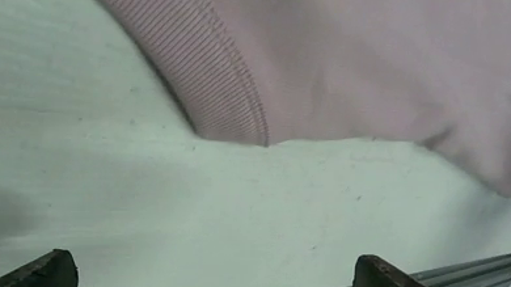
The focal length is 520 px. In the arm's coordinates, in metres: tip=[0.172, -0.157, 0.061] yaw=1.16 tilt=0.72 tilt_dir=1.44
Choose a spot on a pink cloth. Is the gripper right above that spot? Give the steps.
Pink cloth: at (430, 17)
Spot straight below the gripper: (129, 191)
Error right in the picture: about 0.156 m
Error up in the picture: about 0.024 m
Picture right, in the arm's axes = (cos(yaw), sin(yaw)) = (cos(1.16), sin(1.16)) = (0.399, 0.917)
Picture up, in the arm's axes = (-sin(yaw), cos(yaw)) = (-0.917, 0.399)
Move = error right * picture right + error up * picture up = 0.156 * (0.399, 0.917) + 0.024 * (-0.917, 0.399) = (0.040, 0.153) m
Target = tip + move = (0.172, -0.157) + (0.040, 0.153) = (0.212, -0.004) m
Length of the move = sqrt(0.040^2 + 0.153^2) = 0.158 m
Lined up (within 0.02 m)? 0.158 >= 0.02, so no
